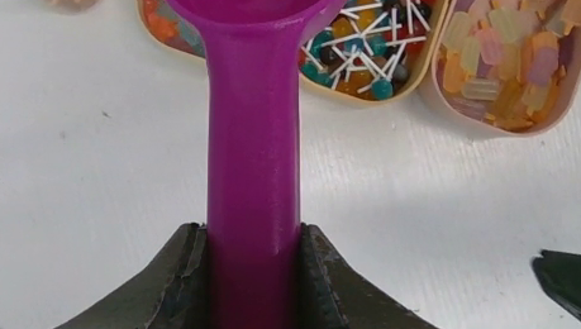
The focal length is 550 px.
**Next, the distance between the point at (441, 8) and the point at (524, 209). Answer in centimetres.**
Around 16.6 cm, point to point.

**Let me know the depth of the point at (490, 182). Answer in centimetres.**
Its depth is about 42.2 cm.

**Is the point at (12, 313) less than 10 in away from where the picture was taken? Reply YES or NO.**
NO.

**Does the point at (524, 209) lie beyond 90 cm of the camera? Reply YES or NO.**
NO.

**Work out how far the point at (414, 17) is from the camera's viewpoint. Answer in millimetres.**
Close to 399 mm.

